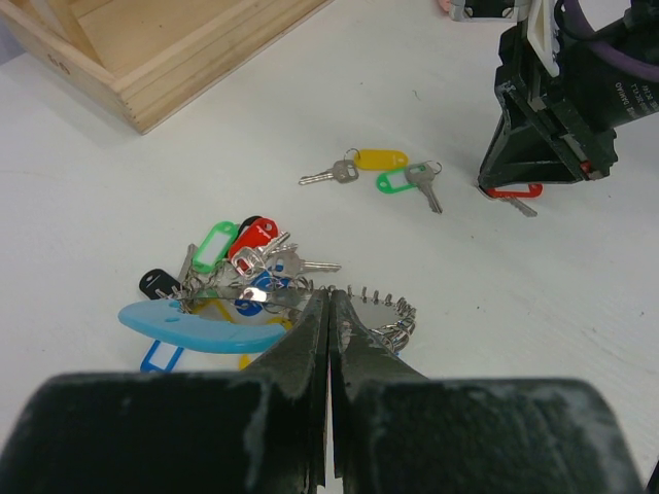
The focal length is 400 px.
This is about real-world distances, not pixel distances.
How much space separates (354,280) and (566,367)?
0.157 m

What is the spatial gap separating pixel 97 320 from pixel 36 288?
62 mm

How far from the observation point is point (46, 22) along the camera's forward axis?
37.8 cm

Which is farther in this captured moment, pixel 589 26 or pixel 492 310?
pixel 492 310

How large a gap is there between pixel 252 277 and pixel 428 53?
0.319m

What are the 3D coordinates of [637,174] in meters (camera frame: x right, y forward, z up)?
(0.266, 0.349, 0.063)

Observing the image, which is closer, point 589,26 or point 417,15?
point 589,26

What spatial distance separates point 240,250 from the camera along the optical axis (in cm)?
30.8

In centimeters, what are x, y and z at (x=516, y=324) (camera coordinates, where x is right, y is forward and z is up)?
(12.9, 28.5, -5.6)

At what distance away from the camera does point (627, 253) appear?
31.1 centimetres

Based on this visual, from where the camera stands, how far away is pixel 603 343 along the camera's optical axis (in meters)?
0.278

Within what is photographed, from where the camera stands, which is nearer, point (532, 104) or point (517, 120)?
point (532, 104)

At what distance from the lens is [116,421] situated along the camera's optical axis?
0.031 metres

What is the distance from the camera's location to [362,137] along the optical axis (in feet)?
1.242

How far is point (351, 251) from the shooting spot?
0.318m

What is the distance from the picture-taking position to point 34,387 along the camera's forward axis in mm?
271

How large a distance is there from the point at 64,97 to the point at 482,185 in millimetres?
430

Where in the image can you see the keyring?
(376, 303)
